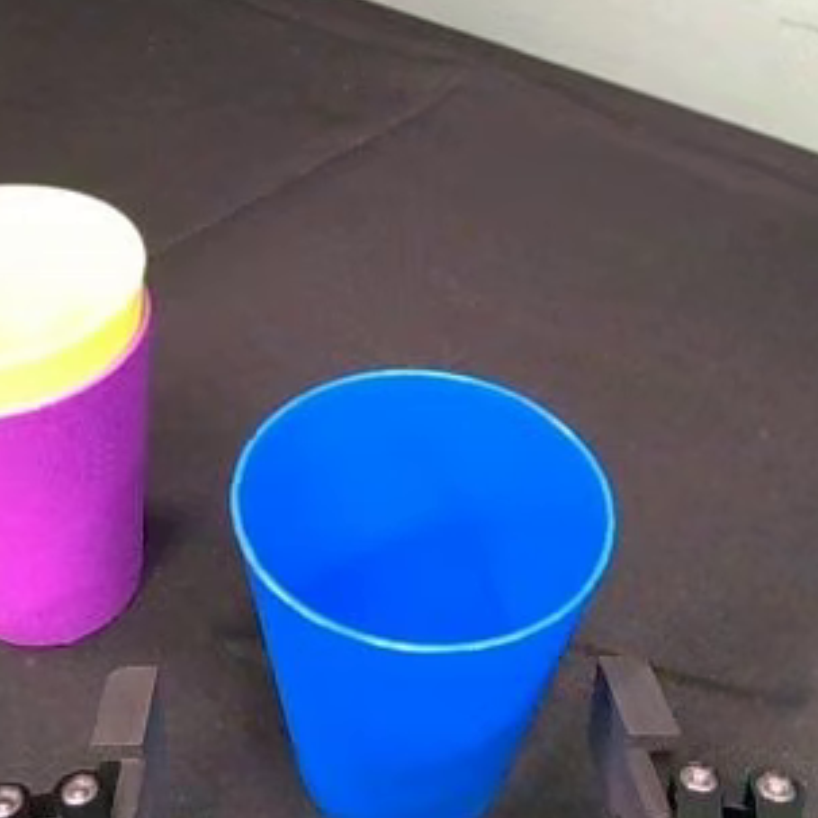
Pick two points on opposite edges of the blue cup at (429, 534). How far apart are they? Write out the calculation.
Real size ≈ 8.6 cm
Opposite edges: (387, 370), (497, 793)
Apparent size = √((497 − 387)² + (793 − 370)²) = 437 px
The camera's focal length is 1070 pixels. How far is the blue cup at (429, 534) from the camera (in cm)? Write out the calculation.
Distance = focal length × real size / apparent size = 1070 × 8.6 / 437 = 21.1 cm
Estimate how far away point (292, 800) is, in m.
0.22
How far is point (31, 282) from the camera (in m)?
0.24
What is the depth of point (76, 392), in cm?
19.8
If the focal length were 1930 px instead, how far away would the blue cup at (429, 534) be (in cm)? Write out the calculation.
Distance = focal length × real size / apparent size = 1930 × 8.6 / 437 = 38.0 cm
